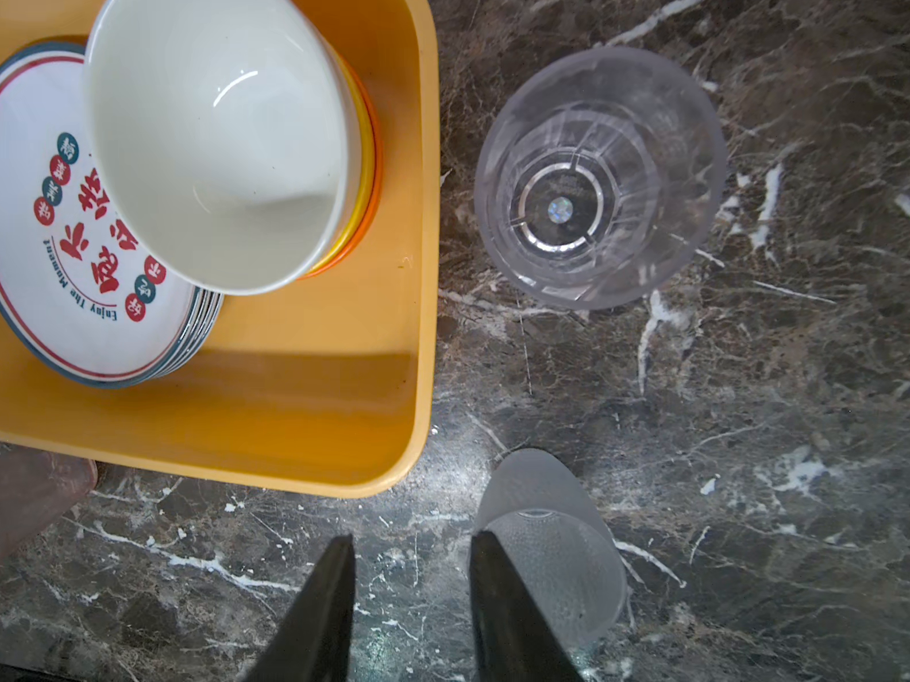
Where is the pinkish cup left-right relative to the gripper fingers, and how far? Measure in mm. No need to be exact. Answer: 303 to the left
How far forward of the tool tip is the pinkish cup, along the tool axis? Measure in mm. No need to be exact. Answer: 144
